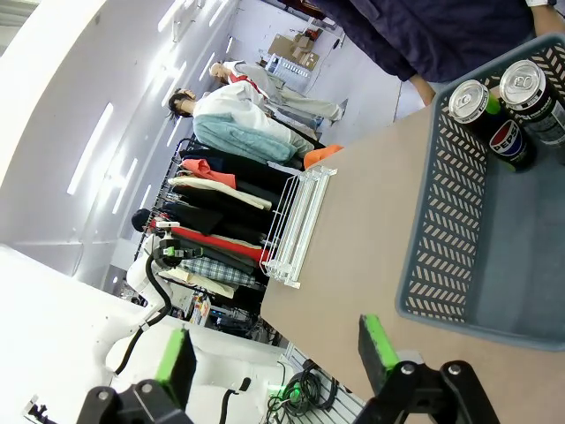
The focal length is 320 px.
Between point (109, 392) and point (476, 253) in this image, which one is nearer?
point (109, 392)

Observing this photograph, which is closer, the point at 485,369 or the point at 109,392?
the point at 109,392

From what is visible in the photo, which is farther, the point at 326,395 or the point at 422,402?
the point at 326,395

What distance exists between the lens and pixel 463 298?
1.253ft

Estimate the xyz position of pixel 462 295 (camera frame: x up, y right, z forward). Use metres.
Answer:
(-0.099, 0.249, 0.379)

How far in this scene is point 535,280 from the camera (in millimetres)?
287

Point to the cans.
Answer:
(481, 109)

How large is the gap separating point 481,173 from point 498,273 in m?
0.151

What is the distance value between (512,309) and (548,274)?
0.067 m

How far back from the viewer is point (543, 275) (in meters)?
0.275

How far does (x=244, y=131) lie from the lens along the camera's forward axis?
1648mm

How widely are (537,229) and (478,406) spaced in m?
0.355

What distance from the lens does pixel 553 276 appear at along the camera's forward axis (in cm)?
26.3

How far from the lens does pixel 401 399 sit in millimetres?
80

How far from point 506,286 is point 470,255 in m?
0.071

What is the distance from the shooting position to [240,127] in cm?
164.7

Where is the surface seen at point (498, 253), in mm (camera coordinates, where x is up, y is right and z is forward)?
(-41, 290, 354)

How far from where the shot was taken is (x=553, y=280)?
26.2 cm
